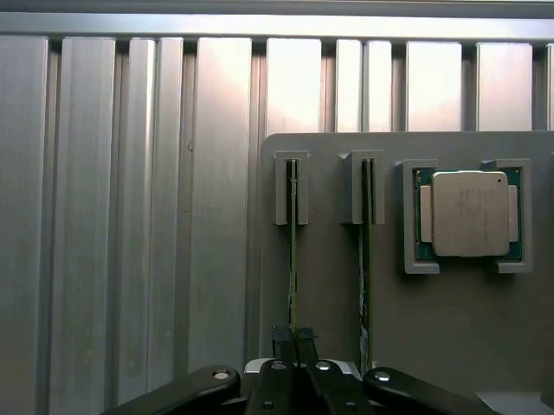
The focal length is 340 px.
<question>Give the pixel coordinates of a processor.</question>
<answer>[470, 214]</answer>
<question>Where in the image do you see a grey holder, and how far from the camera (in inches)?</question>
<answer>[329, 290], 7.2 inches</answer>
